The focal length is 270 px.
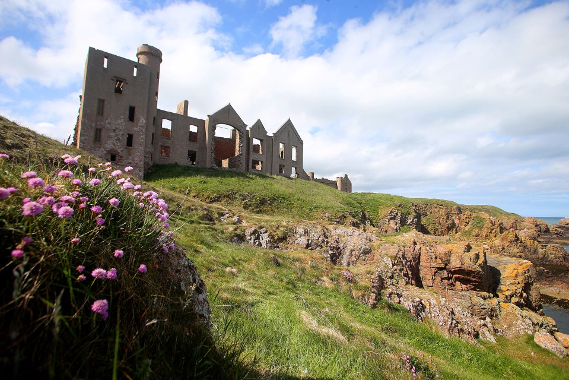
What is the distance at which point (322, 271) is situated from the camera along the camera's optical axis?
12.2m

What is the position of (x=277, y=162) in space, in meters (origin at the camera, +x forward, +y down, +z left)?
(43.22, -4.30, 1.13)

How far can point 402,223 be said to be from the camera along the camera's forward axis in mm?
35656

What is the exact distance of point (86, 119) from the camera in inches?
1030

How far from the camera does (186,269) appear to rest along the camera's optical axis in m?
3.96

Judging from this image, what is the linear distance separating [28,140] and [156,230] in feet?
60.3

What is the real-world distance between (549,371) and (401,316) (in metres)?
5.09

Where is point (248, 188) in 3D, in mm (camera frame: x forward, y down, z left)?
(29453, -161, 3932)

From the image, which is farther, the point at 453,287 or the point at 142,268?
the point at 453,287

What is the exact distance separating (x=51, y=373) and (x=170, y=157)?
3431cm

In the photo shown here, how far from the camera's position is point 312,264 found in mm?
12914

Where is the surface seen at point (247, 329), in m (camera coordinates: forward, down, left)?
(5.06, 2.60, 0.70)

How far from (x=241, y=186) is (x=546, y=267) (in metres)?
36.7

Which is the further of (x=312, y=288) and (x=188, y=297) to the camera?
(x=312, y=288)

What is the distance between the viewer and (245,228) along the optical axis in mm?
17047

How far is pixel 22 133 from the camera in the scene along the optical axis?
1628 cm

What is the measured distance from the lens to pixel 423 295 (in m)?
11.7

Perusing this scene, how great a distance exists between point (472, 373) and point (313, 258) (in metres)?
7.62

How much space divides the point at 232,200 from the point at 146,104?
14.9 meters

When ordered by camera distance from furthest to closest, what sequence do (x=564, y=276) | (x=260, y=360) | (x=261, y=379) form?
(x=564, y=276), (x=260, y=360), (x=261, y=379)

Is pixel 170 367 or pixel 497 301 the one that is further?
pixel 497 301

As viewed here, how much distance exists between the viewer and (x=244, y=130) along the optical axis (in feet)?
129

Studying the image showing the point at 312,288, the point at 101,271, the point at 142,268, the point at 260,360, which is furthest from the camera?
the point at 312,288
